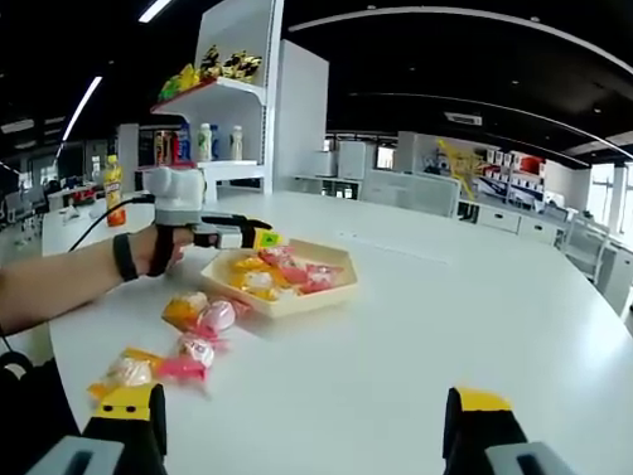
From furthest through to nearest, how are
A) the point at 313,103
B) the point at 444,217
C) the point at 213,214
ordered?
1. the point at 313,103
2. the point at 444,217
3. the point at 213,214

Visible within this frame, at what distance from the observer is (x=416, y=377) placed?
0.666 ft

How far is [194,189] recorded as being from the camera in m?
0.307

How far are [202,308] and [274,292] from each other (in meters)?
0.083

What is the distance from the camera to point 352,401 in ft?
0.584

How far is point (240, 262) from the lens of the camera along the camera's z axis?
35.9cm

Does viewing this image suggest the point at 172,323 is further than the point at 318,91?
No

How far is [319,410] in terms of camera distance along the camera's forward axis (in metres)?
0.168

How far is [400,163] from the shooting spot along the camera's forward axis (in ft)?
21.928

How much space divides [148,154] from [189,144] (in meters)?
6.031

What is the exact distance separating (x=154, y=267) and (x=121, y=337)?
0.389ft

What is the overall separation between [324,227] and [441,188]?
0.697m

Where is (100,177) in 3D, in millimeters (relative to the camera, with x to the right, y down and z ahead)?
(-5278, -1669, 4824)

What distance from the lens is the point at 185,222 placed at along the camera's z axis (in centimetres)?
31.1

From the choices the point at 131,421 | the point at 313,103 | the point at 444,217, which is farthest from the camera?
the point at 313,103

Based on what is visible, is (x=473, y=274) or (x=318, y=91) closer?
(x=473, y=274)

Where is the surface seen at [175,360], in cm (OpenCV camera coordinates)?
(-11.6, 10.0, 17.9)

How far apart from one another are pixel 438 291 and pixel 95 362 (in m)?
0.455

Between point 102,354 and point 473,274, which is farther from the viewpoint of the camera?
point 473,274

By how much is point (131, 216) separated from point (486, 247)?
3.808 ft

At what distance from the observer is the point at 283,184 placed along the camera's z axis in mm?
3013

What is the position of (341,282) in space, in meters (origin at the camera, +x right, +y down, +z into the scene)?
(0.031, 0.057, 0.328)

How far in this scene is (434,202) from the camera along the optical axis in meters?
1.107
